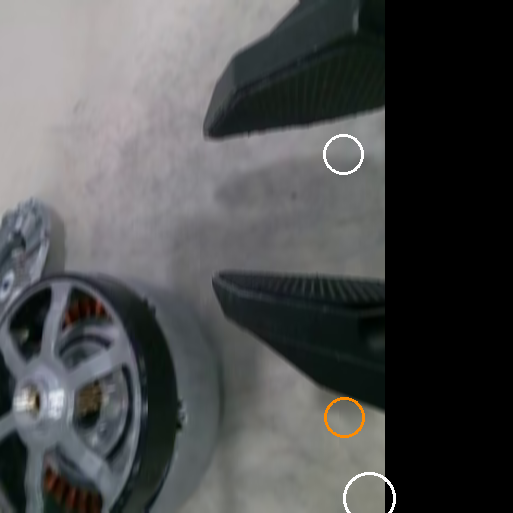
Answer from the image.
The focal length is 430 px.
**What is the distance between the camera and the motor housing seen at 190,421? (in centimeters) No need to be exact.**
13

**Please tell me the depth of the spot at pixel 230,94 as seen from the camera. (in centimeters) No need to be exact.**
8

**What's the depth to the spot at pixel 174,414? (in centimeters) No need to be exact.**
12

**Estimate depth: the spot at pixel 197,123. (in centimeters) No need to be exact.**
18

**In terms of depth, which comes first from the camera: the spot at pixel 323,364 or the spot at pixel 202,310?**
spot at pixel 323,364

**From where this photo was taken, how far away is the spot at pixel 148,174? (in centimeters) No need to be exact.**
18

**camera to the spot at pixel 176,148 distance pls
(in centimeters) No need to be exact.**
18

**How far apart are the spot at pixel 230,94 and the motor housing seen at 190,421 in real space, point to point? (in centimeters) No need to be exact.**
9

